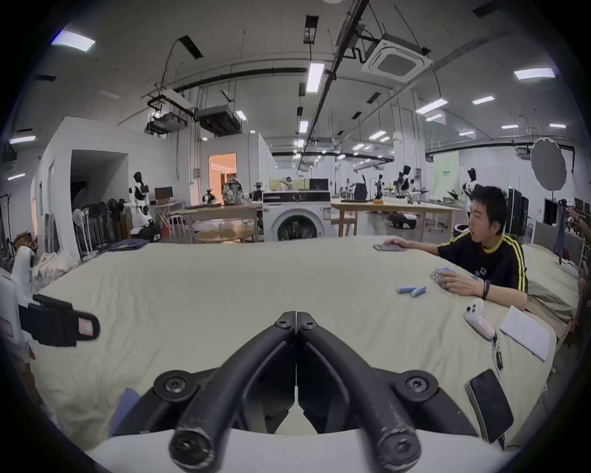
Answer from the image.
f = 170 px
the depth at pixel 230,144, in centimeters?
Looks like 562 cm.
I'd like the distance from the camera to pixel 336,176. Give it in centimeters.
It's 768 cm away.
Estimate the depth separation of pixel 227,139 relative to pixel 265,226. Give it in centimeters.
Close to 406 cm.
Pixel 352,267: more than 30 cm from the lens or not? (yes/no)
yes
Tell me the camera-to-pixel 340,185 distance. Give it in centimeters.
About 776 cm.
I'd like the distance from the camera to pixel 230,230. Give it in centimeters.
I'd estimate 195 cm.
